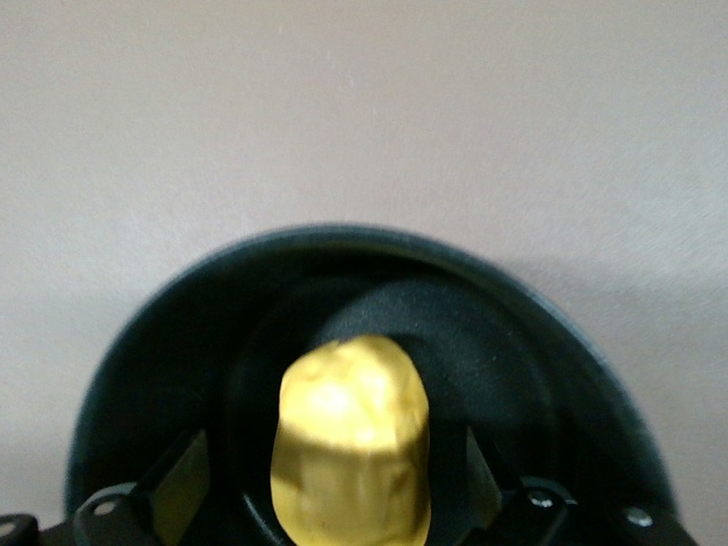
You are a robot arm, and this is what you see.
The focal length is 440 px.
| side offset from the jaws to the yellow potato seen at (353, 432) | Right 0.6 centimetres |
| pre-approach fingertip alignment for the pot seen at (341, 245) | Right 0.2 centimetres, then up 7.1 centimetres |
